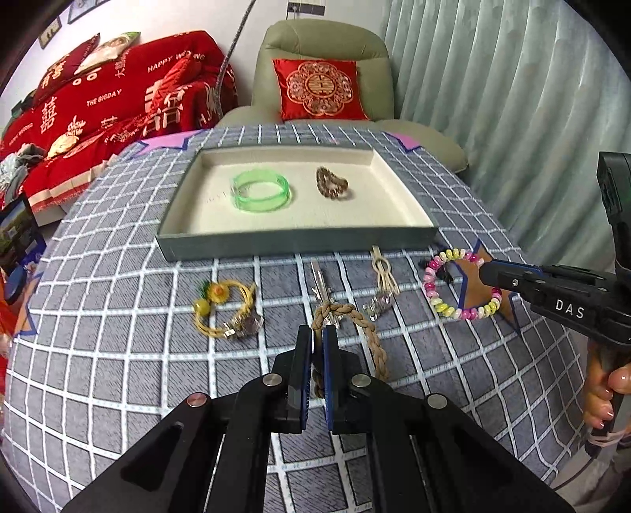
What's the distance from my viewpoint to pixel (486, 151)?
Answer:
Close to 71.1 cm.
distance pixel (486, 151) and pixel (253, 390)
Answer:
That's roughly 106.9 cm.
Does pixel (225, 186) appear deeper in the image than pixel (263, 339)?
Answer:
yes
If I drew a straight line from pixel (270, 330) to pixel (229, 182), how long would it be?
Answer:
About 22.4 cm.
